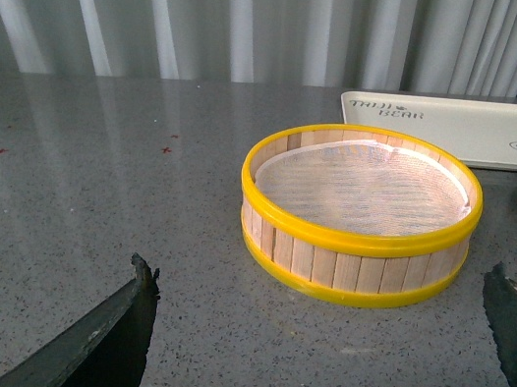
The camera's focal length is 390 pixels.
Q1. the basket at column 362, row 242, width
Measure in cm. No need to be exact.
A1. 19 cm

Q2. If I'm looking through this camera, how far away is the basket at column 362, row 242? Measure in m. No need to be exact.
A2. 0.27 m

